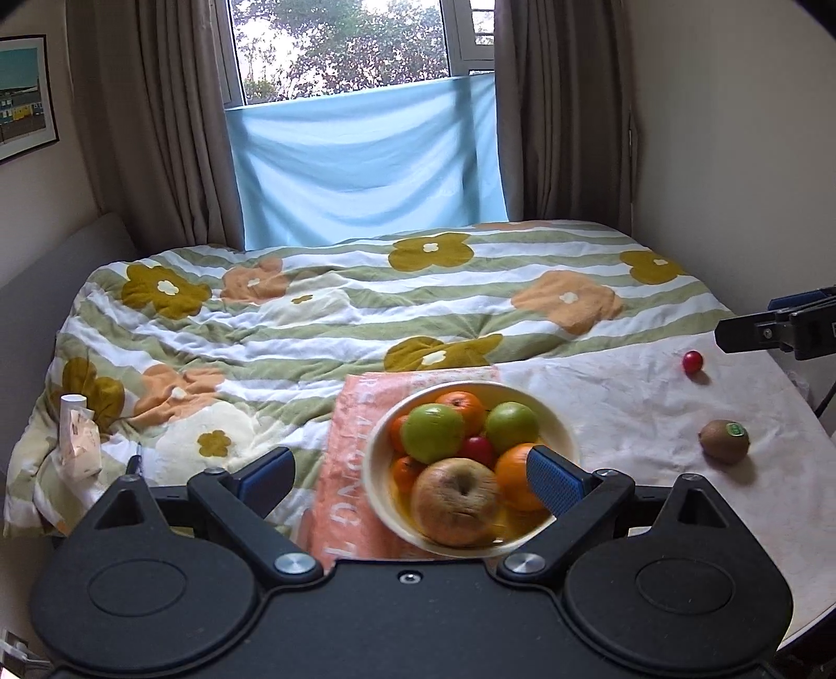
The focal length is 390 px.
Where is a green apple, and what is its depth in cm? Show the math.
Pixel: (433, 428)
Edges: (417, 459), (449, 406)
Apparent span = sqrt((449 - 417)^2 + (459 - 406)^2) = 62 px
Physical span ≈ 5.3 cm
Distance = focal length * physical span / apparent span = 390 * 5.3 / 62 = 33.3 cm
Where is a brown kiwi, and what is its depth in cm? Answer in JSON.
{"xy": [724, 439], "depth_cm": 30.0}
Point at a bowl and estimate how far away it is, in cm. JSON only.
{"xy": [555, 434], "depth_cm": 35.6}
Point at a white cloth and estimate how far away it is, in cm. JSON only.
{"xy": [631, 406], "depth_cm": 39.3}
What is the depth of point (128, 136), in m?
1.02
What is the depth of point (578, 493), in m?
0.10
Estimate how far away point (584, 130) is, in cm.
122.6
